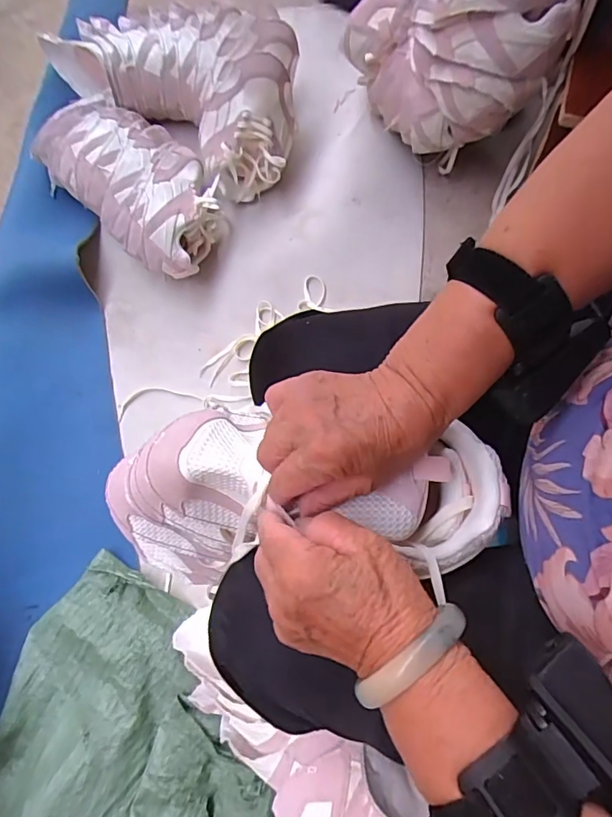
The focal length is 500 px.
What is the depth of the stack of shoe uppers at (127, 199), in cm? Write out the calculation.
Endpoints: (57, 111), (211, 250)
Actual size ≈ 35.3 cm
Apparent size = √((211 − 57)² + (250 − 111)²) = 207 px
Depth = focal length × actual size / apparent size = 500 × 35.3 / 207 = 85.3 cm
